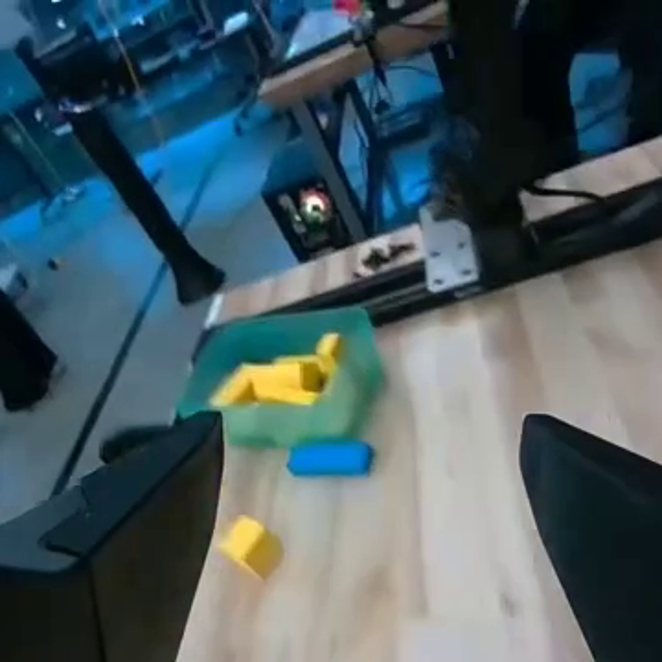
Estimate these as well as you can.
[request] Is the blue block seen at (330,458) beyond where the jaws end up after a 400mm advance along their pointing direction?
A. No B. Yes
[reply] A
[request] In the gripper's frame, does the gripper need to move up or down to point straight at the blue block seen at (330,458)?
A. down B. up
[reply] A
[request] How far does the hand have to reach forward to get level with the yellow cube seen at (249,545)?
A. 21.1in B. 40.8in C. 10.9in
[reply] C
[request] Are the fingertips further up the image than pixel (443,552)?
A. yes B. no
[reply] A
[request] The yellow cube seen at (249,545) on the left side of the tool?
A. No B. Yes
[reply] B
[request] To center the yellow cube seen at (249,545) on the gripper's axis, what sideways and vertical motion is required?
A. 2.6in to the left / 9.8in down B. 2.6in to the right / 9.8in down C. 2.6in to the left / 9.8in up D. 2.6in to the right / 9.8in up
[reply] A
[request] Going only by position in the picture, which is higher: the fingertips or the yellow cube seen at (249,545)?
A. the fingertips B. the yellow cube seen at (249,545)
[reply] A
